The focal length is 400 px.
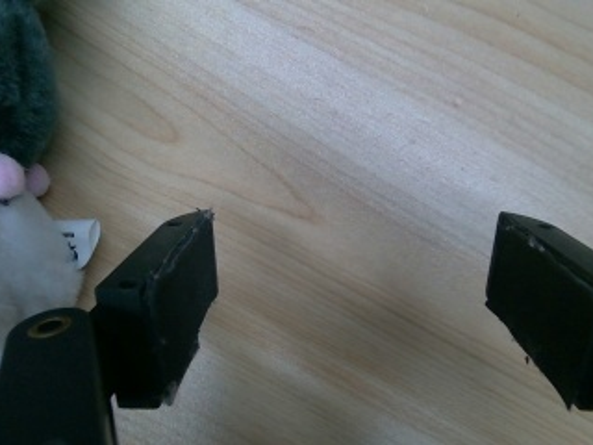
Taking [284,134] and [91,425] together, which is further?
[284,134]

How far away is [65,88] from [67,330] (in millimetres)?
92

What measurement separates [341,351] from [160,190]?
0.243 ft

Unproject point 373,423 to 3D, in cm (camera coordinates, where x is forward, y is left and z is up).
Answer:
(12.0, -2.3, -6.1)

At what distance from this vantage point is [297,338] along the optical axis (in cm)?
12.2

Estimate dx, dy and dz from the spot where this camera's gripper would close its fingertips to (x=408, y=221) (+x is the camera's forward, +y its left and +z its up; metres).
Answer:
(0.014, -0.020, 0.009)

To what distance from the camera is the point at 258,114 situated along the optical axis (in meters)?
0.128

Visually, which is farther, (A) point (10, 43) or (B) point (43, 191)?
(B) point (43, 191)

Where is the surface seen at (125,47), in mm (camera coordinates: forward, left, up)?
(128, 53, 55)

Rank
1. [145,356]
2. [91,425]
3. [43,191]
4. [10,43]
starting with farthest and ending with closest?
[43,191]
[10,43]
[145,356]
[91,425]

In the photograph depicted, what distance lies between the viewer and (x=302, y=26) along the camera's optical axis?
0.131 metres

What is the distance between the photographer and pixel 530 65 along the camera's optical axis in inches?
5.20

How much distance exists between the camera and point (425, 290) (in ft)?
0.408

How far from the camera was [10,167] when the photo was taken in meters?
0.092

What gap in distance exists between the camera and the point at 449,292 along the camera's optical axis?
0.124 metres

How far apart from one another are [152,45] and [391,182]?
87mm

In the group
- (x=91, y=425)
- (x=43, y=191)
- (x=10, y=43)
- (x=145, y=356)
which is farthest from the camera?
(x=43, y=191)

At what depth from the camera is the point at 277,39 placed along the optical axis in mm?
130

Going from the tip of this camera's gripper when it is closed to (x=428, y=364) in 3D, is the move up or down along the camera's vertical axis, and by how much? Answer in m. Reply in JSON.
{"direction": "down", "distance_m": 0.035}

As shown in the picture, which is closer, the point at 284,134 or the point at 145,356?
the point at 145,356

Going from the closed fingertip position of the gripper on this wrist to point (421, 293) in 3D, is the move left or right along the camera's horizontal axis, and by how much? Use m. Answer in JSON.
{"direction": "right", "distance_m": 0.024}

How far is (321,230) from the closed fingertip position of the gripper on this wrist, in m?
0.016

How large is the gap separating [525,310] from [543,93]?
0.087 m

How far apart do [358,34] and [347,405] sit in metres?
0.118

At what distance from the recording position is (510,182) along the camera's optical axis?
128mm

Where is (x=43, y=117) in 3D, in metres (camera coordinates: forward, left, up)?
(0.102, 0.062, 0.026)

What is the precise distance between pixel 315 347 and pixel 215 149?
6.8 centimetres
